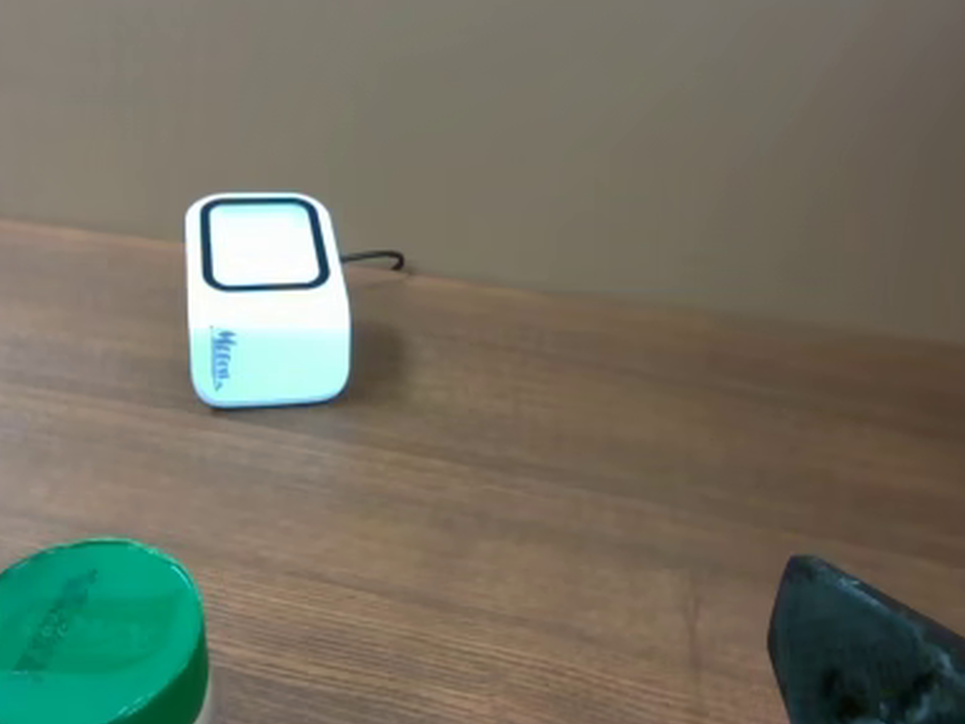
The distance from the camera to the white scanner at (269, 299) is 448 mm.
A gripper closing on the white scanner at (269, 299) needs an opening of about 87 mm.
